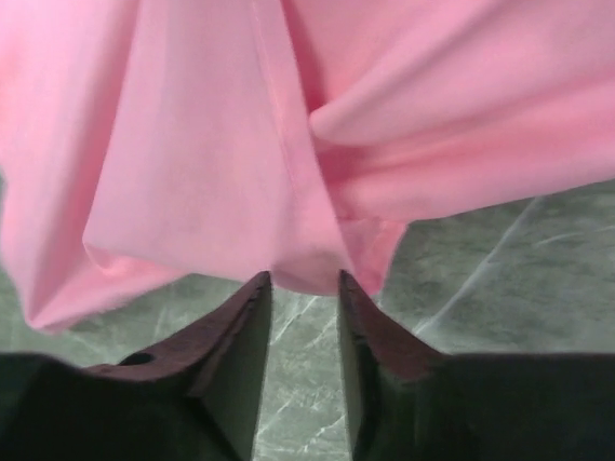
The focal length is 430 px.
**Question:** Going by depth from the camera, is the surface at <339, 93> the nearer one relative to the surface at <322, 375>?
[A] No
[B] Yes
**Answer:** B

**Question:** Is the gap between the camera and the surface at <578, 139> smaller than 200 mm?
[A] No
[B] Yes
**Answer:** B

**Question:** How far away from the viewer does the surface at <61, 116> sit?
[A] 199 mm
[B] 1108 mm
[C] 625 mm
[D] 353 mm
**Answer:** A

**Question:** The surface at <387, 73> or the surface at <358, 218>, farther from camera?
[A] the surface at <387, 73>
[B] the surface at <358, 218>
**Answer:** B

